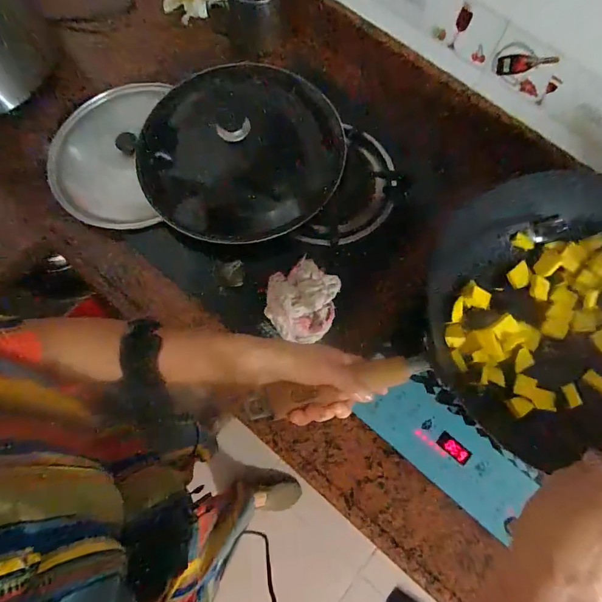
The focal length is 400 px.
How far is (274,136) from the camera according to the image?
0.675 metres

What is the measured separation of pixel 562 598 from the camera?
243mm

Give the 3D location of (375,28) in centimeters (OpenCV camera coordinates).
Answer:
(12.2, -44.6, 65.7)

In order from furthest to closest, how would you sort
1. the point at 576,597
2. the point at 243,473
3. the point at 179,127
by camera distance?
the point at 243,473
the point at 179,127
the point at 576,597

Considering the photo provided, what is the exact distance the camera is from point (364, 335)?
576 mm

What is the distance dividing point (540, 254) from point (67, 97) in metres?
0.789

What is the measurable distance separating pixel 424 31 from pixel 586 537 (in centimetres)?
66.2

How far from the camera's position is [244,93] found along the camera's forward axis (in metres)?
0.658

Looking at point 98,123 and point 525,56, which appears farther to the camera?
point 98,123

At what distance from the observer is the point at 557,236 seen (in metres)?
0.544

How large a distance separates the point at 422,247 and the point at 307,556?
78.4 centimetres

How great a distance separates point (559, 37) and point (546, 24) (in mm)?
23

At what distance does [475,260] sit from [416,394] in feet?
0.682

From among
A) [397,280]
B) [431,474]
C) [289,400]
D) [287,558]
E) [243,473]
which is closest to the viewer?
[289,400]

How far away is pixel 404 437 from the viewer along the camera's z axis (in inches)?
20.68

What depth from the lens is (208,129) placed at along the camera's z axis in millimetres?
671

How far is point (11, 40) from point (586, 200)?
32.51 inches

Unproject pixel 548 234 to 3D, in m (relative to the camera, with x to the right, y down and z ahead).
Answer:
(0.336, -0.090, 0.546)

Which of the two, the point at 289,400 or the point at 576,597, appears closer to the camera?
the point at 576,597

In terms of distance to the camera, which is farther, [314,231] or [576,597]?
[314,231]

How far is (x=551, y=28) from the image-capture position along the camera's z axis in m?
0.488

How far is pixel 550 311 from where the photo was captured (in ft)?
1.821

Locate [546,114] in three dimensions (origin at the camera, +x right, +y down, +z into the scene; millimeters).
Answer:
(349, -265, 573)
